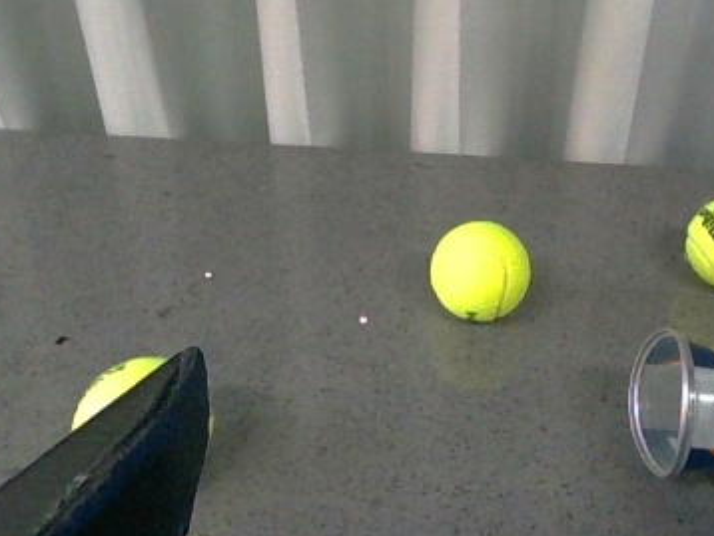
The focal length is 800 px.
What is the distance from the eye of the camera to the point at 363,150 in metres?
0.753

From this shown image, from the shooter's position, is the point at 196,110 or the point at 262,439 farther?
the point at 196,110

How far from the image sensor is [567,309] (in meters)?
0.552

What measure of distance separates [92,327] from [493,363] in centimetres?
26.2

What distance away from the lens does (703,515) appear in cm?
40.6

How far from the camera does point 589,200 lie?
67.9 centimetres

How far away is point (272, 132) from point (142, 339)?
29.1 cm

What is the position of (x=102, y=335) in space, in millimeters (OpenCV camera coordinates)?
(-162, 43, 540)

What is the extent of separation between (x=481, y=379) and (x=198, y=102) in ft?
1.403

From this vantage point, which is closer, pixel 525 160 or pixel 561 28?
pixel 561 28

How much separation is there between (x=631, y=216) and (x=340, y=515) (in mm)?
379

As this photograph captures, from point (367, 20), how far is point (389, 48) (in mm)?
32

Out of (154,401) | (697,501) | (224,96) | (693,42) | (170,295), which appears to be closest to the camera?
(154,401)

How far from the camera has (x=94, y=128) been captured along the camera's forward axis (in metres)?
0.809

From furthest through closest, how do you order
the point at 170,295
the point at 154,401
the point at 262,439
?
the point at 170,295 → the point at 262,439 → the point at 154,401

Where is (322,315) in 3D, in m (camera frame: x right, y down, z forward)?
(-0.022, 0.032, 0.550)

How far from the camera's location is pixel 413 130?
29.29 inches

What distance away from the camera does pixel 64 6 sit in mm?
740

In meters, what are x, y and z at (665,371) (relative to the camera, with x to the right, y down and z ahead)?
(0.155, 0.053, 0.389)

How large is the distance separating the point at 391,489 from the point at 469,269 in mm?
154

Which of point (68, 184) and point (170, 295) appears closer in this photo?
point (170, 295)

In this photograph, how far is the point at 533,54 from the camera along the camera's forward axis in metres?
0.691

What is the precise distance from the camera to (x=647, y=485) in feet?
1.390
